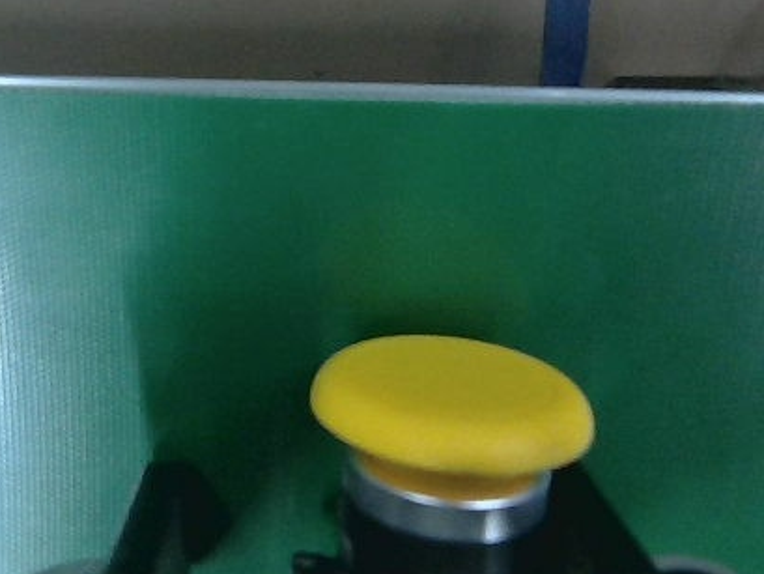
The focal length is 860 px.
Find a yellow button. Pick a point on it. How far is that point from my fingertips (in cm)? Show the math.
Where the fingertips would meet: at (359, 509), depth ≈ 16.0 cm
Yellow button: at (445, 416), depth ≈ 11.2 cm
Ahead = object depth - fingertip depth = 11.2 - 16.0 = -4.8 cm
Right of the fingertips ≈ 0.8 cm
Down from the fingertips ≈ -3.0 cm
Total distance = sqrt(ahead^2 + right^2 + down^2) = sqrt((-4.8)^2 + 0.8^2 + (-3.0)^2) = 5.7 cm
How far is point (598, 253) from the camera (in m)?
0.136
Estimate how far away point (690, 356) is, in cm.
13.8
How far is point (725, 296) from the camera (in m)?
0.137
